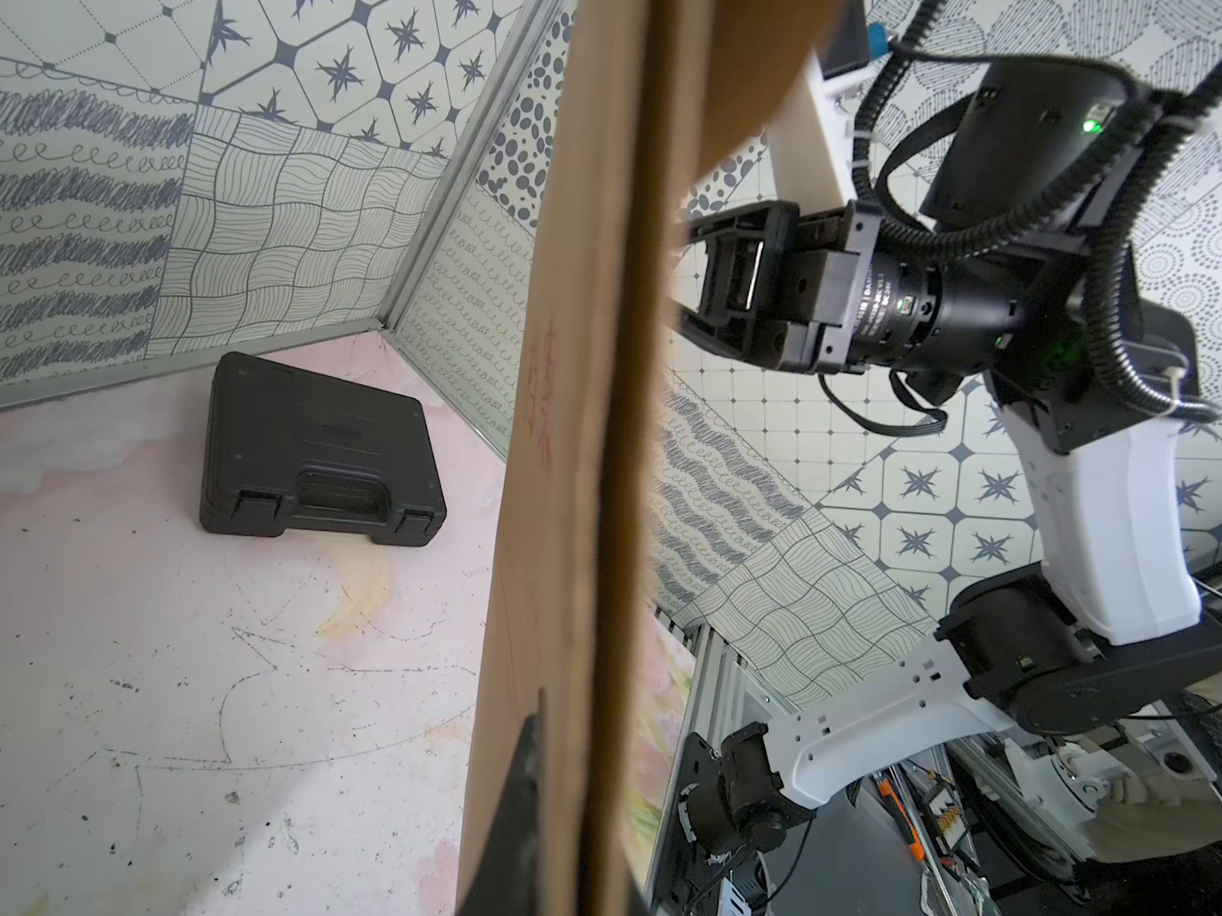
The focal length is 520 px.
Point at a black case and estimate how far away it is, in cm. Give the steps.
Location: (319, 454)
Endpoints: (207, 441), (434, 462)
Apparent span = √((434 − 207)² + (462 − 441)²) = 228 px
True span ≈ 22.7 cm
Distance from the camera = focal length × true span ÷ apparent span = 520 × 22.7 ÷ 228 = 51.8 cm
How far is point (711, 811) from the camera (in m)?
0.512
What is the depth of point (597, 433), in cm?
7.8
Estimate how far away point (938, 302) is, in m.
0.242
